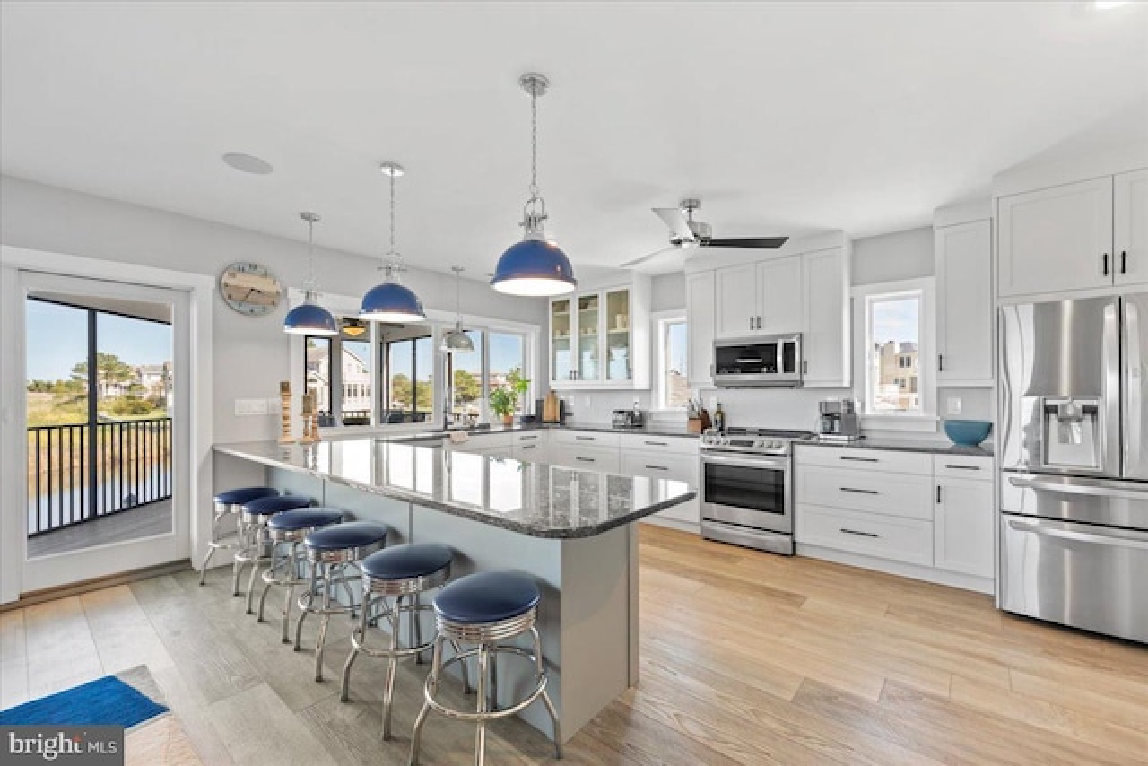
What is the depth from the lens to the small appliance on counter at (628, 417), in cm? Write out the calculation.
Edge pixels: (611, 419), (645, 418)
Actual span across the view ~ 38.2 cm
Span in pixels = sqrt((645 - 611)**2 + (419 - 418)**2) = 34 px
Focal length ~ 500 px
Distance = focal length * actual span / span in pixels = 500 * 38.2 / 34 = 561.8 cm
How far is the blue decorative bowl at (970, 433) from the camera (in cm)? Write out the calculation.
Edge pixels: (943, 429), (992, 432)
Actual span across the view ~ 34.0 cm
Span in pixels = sqrt((992 - 943)**2 + (432 - 429)**2) = 49 px
Distance = focal length * actual span / span in pixels = 500 * 34.0 / 49 = 346.9 cm
